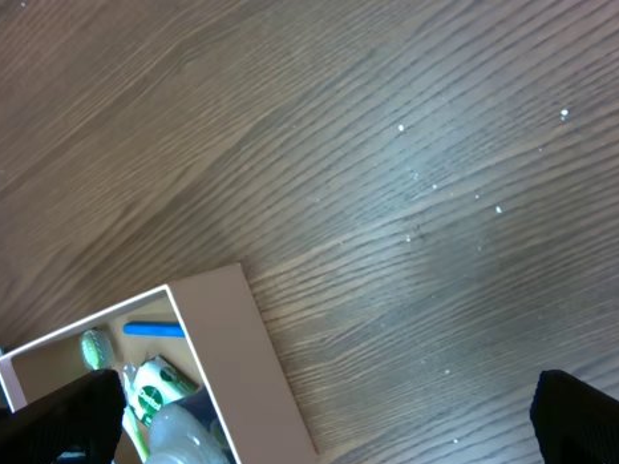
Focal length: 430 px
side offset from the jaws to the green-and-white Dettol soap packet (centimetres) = left: 14.8
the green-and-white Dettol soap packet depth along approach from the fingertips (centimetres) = 22.7
